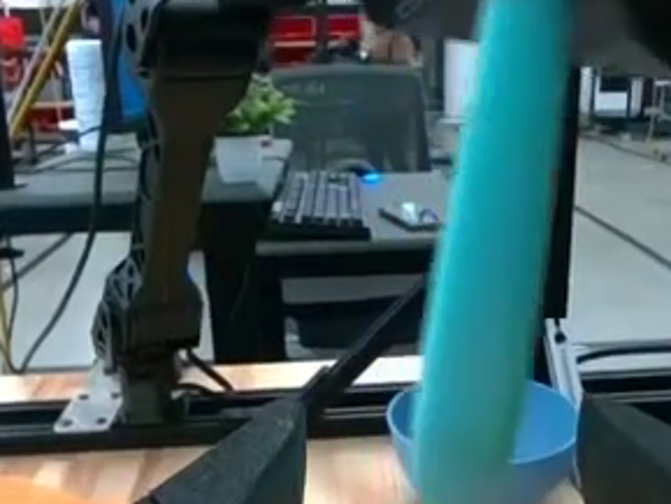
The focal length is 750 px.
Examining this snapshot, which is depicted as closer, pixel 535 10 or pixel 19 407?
pixel 535 10

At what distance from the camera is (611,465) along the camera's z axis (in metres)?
0.089

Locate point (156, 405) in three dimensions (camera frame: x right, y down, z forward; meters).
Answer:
(-0.163, 0.141, 0.691)

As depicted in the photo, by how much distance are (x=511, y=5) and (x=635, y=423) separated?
0.196 ft

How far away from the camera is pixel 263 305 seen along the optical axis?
1.211m

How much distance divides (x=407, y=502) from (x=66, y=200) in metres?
0.763

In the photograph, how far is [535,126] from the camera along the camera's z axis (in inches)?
4.29

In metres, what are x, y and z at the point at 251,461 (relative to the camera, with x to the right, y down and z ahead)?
(-0.009, 0.023, 0.083)

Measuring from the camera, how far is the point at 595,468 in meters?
0.095

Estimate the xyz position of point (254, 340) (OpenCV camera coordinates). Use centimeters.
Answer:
(-13.2, 14.7, 124.3)

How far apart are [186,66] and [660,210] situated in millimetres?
4884

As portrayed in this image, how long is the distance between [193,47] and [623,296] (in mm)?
3326

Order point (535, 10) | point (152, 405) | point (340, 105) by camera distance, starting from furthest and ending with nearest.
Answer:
point (340, 105) > point (152, 405) > point (535, 10)

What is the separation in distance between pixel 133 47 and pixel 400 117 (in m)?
1.302

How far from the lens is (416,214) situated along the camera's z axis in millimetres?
1274

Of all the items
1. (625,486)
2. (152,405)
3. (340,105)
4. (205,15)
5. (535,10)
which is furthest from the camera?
(340,105)

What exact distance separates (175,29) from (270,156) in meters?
0.854

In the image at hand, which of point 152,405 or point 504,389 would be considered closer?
point 504,389

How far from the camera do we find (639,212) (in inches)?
189.84

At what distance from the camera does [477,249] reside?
11.3 cm

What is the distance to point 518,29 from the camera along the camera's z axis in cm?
10.8

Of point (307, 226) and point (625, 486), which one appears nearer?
point (625, 486)

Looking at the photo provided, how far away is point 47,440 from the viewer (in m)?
0.683
